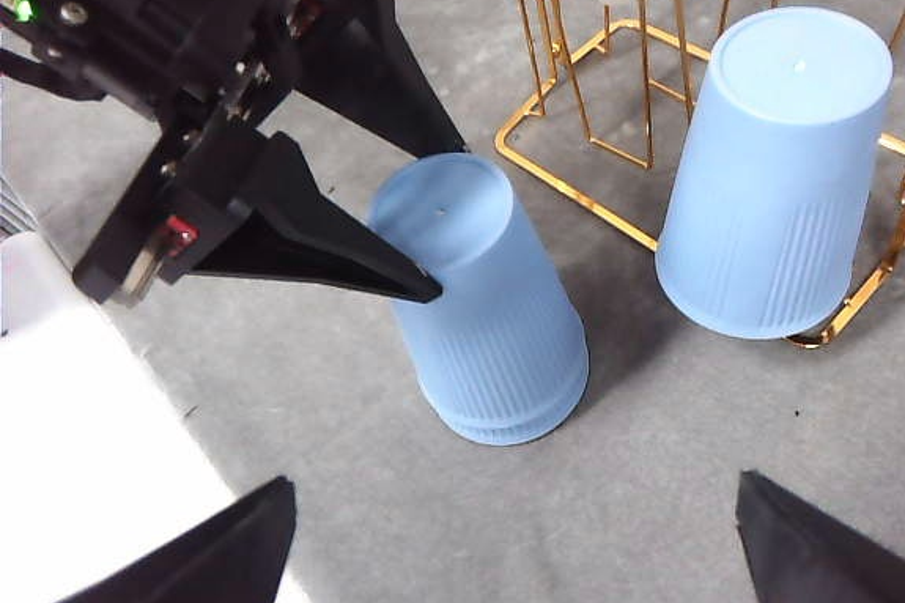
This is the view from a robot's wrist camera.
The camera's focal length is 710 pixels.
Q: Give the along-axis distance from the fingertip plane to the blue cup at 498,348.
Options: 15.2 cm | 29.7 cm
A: 15.2 cm
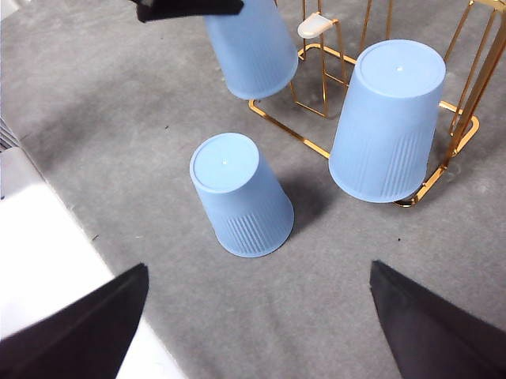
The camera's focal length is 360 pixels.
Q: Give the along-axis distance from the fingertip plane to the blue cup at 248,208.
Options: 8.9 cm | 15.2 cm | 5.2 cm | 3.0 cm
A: 15.2 cm
